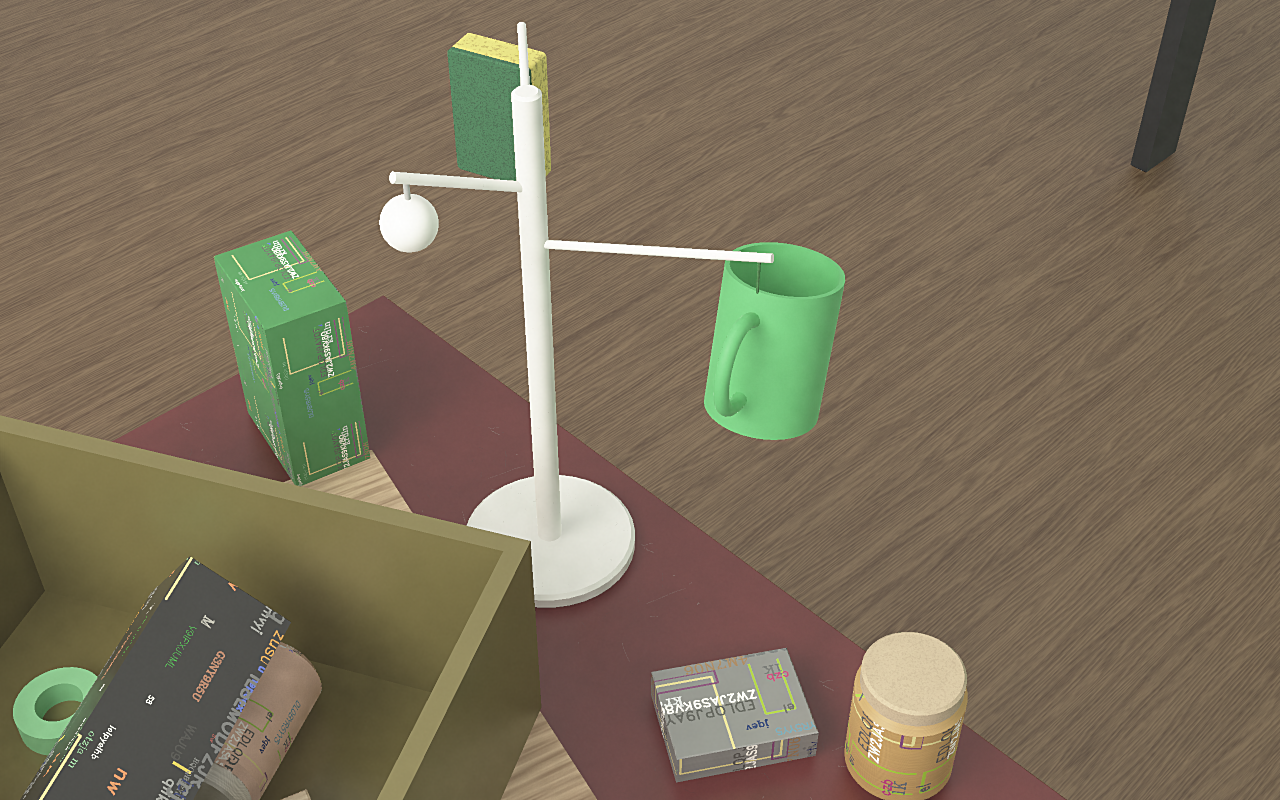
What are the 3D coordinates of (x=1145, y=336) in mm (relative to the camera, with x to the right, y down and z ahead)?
(836, -105, 2638)

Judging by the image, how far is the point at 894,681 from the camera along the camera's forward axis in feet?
3.30

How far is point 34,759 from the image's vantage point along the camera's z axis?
3.520 feet

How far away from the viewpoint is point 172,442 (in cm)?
130.8

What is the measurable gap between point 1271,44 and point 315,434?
2.74 m

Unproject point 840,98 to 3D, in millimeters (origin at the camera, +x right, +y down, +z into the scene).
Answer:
(400, -602, 3184)

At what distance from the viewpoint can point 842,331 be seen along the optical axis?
2.65 m

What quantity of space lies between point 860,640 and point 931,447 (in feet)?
1.33

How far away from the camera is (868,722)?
1.01 meters

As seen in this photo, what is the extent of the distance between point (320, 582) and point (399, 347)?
36.9cm

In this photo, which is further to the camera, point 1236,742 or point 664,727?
point 1236,742

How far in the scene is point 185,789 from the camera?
92.0 cm

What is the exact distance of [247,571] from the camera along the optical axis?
1087mm

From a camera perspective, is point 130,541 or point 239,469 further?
point 239,469

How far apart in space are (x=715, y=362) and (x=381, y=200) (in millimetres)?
1996

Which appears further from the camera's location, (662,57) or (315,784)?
(662,57)

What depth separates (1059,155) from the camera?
3.04 metres
